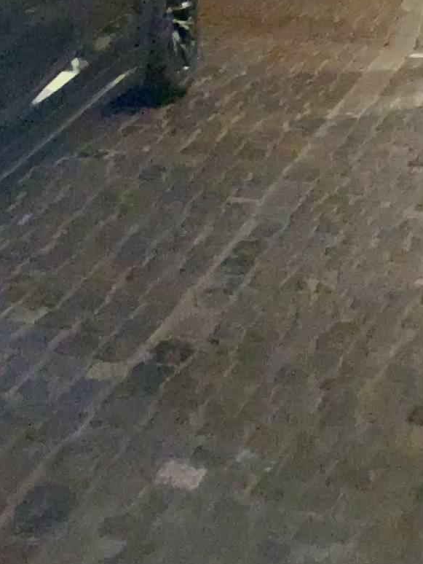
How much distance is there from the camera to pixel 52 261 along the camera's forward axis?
358cm

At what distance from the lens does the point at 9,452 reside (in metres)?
2.58

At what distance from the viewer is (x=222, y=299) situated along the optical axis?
331 centimetres

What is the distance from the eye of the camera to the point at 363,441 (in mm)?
2583

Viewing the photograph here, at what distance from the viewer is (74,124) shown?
15.3 ft

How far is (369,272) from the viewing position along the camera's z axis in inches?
137

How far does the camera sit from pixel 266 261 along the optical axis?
141 inches

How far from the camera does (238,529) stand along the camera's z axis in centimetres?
229

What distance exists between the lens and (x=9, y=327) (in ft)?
10.3
